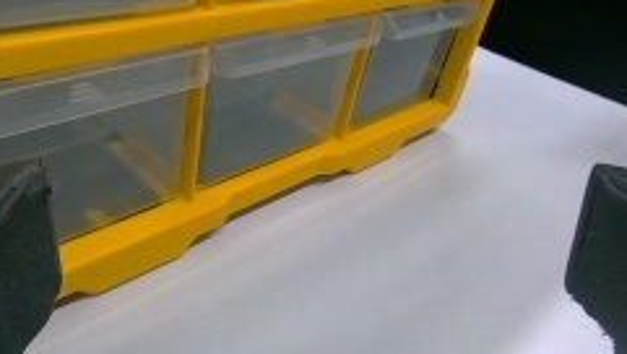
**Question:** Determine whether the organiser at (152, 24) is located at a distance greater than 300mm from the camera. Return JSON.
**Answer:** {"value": false}

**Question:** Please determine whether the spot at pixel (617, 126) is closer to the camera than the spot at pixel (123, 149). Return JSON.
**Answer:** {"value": false}

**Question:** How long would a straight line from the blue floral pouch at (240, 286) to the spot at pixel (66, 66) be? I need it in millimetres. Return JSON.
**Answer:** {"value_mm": null}

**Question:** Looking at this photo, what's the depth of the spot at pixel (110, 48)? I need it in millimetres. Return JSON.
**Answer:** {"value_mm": 200}

